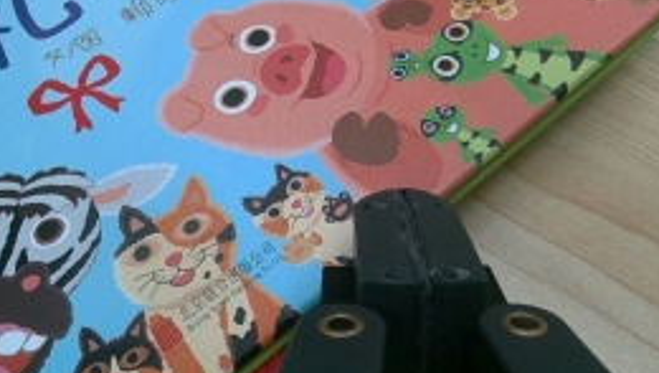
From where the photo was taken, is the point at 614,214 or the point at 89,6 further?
the point at 89,6

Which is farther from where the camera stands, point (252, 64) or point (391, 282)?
point (252, 64)

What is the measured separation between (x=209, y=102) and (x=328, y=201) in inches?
1.60

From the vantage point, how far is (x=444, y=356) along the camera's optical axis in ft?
0.242

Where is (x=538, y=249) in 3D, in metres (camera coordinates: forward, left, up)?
(0.123, -0.048, -0.014)

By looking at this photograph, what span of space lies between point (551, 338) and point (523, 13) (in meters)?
0.089

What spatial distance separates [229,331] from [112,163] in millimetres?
47

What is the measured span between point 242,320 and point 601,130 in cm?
10.2

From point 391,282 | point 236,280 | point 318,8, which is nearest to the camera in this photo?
point 391,282

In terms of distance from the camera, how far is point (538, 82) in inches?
5.09

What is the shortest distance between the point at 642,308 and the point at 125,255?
104 mm

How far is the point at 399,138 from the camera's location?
0.107 m

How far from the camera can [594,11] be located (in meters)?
0.124

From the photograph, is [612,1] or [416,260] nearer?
[416,260]

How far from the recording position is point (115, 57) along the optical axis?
0.140m

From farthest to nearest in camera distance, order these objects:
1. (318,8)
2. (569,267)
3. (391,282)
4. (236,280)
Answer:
(318,8) → (569,267) → (236,280) → (391,282)

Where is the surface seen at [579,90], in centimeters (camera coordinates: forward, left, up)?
(13.0, -6.0, 2.3)

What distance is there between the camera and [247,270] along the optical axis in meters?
0.095

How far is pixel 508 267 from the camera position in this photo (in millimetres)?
122

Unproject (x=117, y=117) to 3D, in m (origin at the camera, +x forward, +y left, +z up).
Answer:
(0.124, 0.047, 0.015)

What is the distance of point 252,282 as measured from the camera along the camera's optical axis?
3.67 inches

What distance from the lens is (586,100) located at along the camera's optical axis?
0.466 feet
